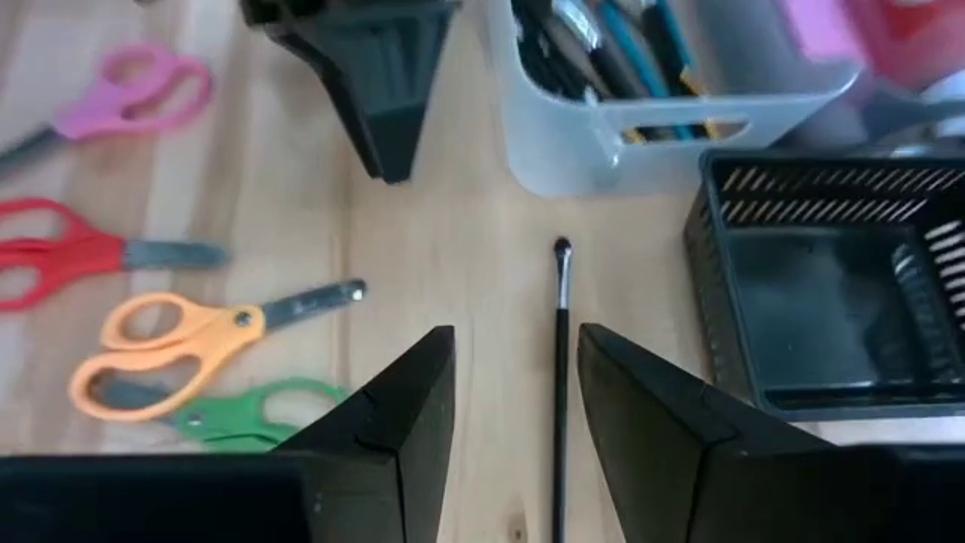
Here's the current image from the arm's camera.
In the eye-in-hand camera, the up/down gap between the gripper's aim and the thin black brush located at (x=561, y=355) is 6.1 cm down.
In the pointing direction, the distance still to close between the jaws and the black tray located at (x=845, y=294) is 13.1 cm.
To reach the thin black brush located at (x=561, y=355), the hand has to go right.
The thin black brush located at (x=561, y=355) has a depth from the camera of 22.5 cm.
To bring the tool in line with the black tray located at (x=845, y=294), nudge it right.
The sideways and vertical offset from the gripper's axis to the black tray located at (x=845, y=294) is 17.4 cm right and 4.4 cm down.
